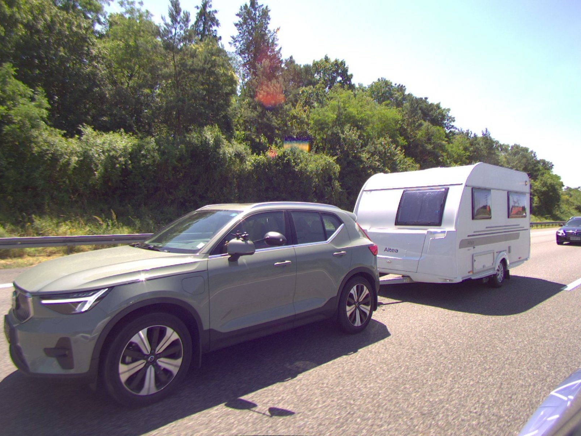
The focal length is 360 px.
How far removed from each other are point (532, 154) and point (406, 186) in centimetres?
8004

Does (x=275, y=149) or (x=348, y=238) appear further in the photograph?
(x=275, y=149)

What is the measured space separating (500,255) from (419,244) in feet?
6.78

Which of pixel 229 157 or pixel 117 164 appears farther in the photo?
pixel 229 157

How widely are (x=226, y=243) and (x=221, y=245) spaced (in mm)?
59

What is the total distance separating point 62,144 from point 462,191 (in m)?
15.5

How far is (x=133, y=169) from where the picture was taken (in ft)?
55.0

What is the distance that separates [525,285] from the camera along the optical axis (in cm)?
788

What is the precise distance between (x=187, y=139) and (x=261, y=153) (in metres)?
5.07

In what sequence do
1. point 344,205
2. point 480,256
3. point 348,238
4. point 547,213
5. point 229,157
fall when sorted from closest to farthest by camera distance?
1. point 348,238
2. point 344,205
3. point 480,256
4. point 229,157
5. point 547,213

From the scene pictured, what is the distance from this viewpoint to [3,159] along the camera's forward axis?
13.6 m

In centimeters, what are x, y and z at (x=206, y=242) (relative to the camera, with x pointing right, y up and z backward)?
(-93, -26, -396)

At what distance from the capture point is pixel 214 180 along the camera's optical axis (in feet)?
66.7

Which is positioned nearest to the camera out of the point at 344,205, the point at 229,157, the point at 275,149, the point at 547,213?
the point at 344,205

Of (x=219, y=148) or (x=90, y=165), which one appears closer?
(x=90, y=165)

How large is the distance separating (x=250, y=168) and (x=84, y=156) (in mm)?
8811

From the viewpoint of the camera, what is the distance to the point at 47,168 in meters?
14.7

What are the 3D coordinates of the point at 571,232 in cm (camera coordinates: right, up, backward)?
(1453, -71, -1945)

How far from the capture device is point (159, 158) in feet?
57.2

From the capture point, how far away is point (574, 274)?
30.6 feet

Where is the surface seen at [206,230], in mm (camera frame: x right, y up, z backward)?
(-1050, -144, -4425)

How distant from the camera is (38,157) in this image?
14.3 meters

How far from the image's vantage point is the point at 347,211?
499cm
